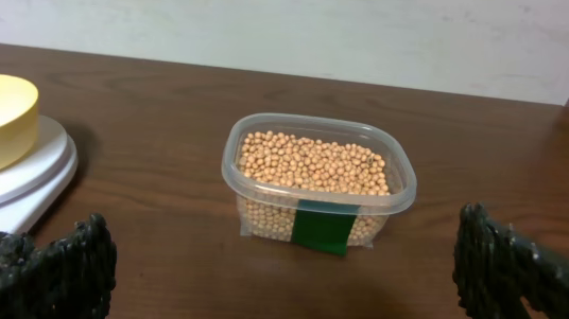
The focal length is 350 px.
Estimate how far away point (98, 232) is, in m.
0.09
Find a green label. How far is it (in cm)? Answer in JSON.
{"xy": [321, 230], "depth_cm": 27.6}
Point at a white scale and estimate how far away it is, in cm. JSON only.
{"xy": [0, 201], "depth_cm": 26.5}
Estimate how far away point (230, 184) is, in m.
0.26
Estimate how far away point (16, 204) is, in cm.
27.3
